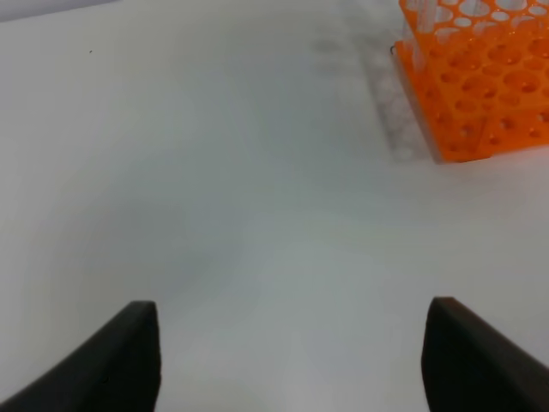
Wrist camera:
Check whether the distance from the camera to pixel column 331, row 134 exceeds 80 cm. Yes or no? no
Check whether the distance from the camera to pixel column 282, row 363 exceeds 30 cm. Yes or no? yes
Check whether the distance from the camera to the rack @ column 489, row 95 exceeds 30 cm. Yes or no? yes
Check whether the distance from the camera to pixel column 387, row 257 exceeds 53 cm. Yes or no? no
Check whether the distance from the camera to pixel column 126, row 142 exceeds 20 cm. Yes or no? yes
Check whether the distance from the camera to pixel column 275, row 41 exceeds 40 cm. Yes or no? yes
